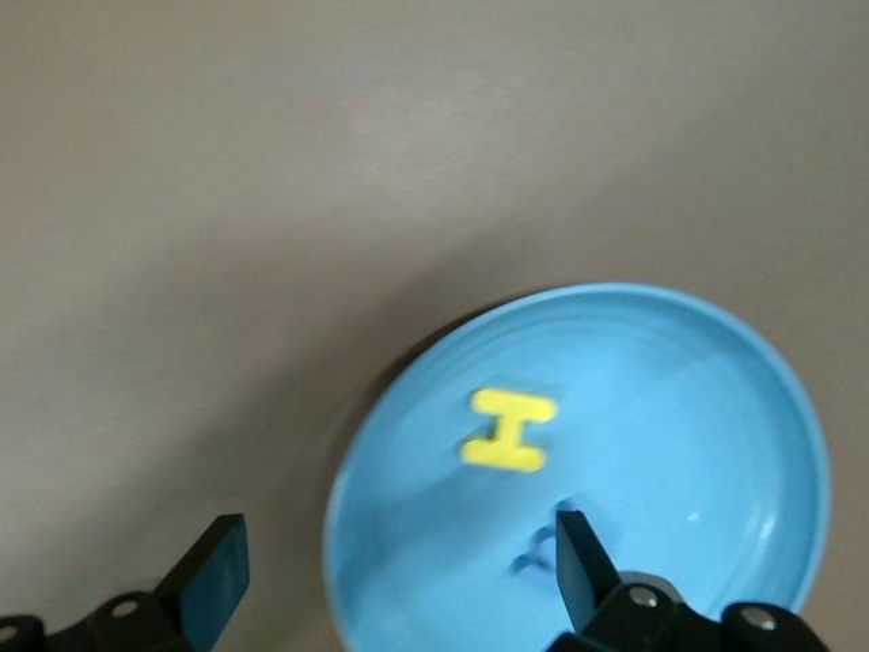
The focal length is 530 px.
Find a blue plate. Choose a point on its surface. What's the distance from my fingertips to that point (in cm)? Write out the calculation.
Where the fingertips would meet: at (402, 519), depth ≈ 16.4 cm
Blue plate: at (708, 394), depth ≈ 21.4 cm
Ahead = object depth - fingertip depth = 21.4 - 16.4 = 5.0 cm
Right of the fingertips ≈ 12.2 cm
Down from the fingertips ≈ -3.2 cm
Distance = √(ahead² + right² + down²) = √(5.0² + 12.2² + (-3.2)²) = 13.6 cm
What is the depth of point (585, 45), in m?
0.195
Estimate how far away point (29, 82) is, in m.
0.176
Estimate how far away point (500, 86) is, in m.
0.194
